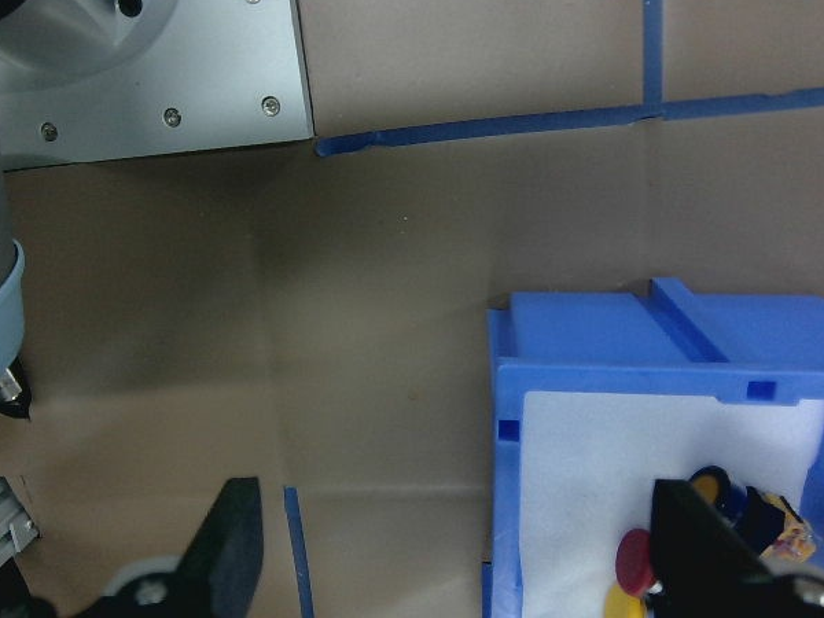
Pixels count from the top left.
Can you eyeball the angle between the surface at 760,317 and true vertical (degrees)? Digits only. 0
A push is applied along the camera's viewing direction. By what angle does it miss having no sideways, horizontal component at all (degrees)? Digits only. 19
